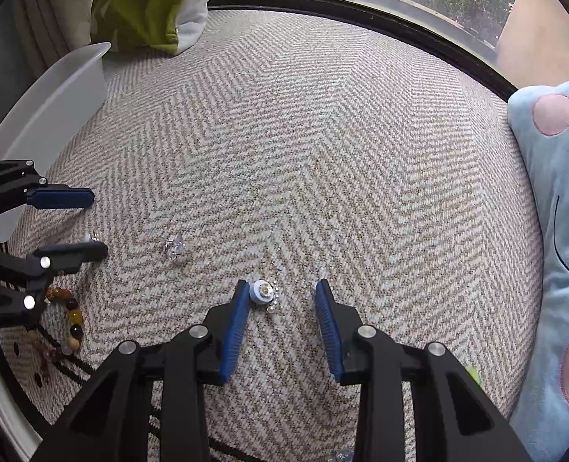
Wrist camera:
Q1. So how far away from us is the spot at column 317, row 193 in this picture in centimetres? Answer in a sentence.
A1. The camera sees the spot at column 317, row 193 at a depth of 15.1 cm.

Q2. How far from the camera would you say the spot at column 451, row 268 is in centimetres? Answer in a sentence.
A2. From the look of it, the spot at column 451, row 268 is 13.4 cm from the camera.

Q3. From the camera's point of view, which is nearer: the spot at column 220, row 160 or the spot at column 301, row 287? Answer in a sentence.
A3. For the spot at column 220, row 160 versus the spot at column 301, row 287, closer to the camera is the spot at column 301, row 287.

